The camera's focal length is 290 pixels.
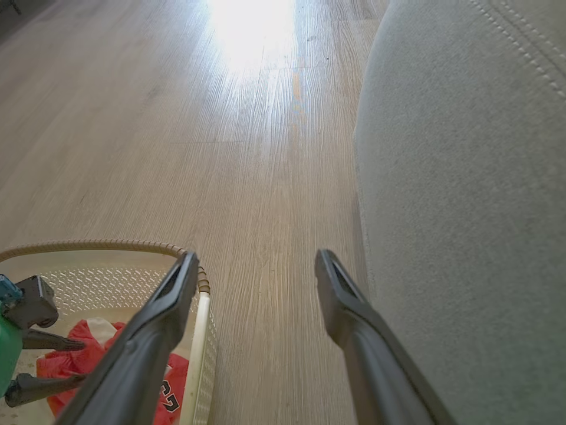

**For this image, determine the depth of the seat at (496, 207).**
5.9 in.

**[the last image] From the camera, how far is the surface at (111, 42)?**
39.7 in.

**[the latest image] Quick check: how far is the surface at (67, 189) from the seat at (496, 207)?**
27.2 in.

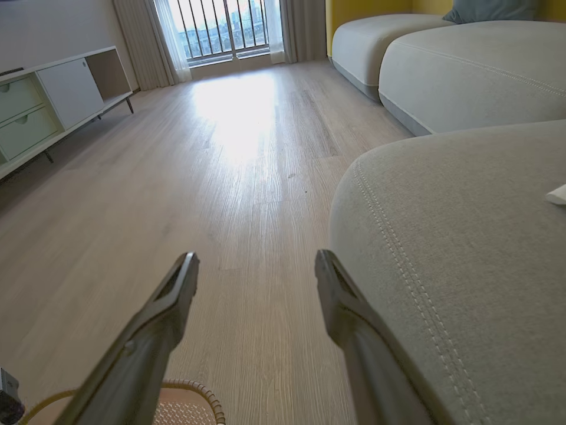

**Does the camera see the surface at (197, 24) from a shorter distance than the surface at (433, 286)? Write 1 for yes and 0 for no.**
0

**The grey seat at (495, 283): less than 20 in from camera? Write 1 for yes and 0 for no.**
1

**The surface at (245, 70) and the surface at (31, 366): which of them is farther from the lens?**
The surface at (245, 70).

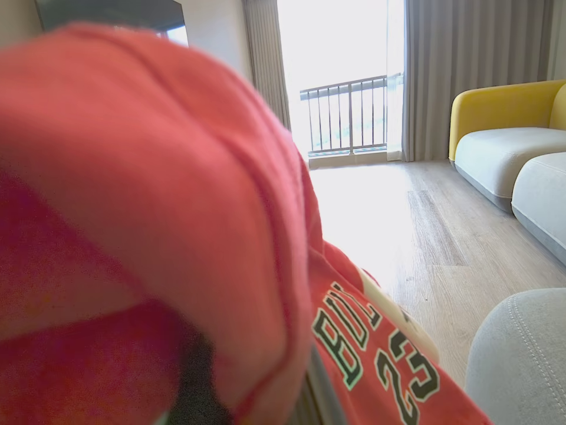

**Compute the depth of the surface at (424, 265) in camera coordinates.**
48.3 in.

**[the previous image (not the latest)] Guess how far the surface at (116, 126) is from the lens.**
81.5 in.

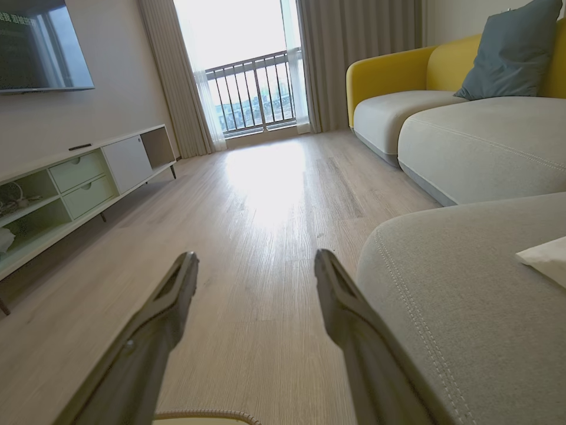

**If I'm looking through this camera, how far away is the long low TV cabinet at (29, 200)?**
51.1 in.

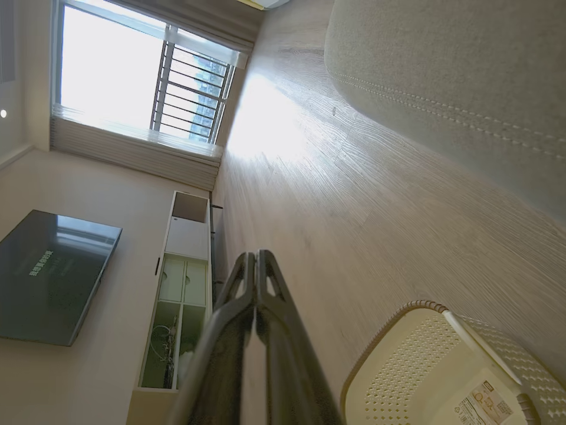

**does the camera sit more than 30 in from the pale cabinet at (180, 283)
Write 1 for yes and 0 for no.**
1

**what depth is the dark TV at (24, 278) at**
64.6 in.

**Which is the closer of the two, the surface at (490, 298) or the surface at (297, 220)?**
The surface at (490, 298).

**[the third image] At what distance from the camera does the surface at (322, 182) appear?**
113.0 in.

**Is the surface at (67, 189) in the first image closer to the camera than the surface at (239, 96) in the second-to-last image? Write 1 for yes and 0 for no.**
1

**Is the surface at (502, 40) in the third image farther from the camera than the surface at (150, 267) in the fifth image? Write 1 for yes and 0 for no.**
1

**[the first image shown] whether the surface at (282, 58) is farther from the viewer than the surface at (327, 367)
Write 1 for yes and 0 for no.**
1

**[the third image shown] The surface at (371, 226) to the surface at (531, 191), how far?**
26.9 in.

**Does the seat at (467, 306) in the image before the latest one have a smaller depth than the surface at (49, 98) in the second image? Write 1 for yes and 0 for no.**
1

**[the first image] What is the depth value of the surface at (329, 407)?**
13.5 in.

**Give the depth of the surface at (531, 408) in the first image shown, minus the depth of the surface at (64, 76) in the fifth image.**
-113.7 in.

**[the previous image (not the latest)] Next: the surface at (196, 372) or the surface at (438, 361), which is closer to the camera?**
The surface at (438, 361).

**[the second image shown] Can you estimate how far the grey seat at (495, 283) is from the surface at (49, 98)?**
75.4 in.

